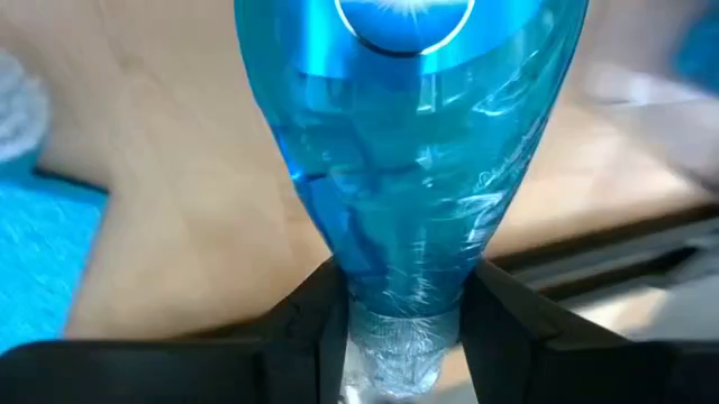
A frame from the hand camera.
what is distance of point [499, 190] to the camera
~71 mm.
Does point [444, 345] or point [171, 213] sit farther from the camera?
Point [171, 213].
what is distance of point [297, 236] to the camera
~209 mm.
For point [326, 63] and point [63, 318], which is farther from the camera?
Point [63, 318].
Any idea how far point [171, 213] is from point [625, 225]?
~332 mm.
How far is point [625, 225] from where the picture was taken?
~296 mm.
